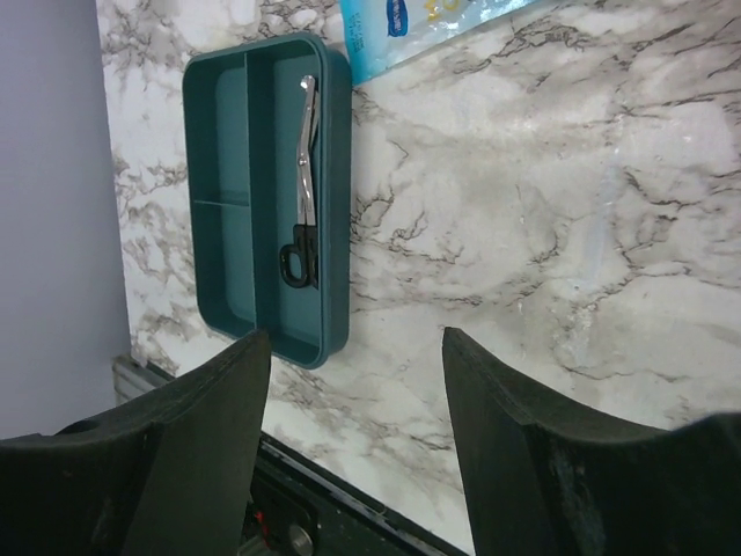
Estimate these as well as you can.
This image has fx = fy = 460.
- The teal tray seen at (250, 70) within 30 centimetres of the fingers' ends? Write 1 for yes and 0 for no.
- 1
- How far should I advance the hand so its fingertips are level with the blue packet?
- 18.6 centimetres in the pointing direction.
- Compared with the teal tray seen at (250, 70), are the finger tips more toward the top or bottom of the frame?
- The finger tips are closer to the bottom edge than the teal tray seen at (250, 70).
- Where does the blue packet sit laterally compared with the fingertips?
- It comes to 1.6 centimetres to the right.
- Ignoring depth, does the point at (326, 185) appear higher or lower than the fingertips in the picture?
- The point at (326, 185) is higher in the picture.
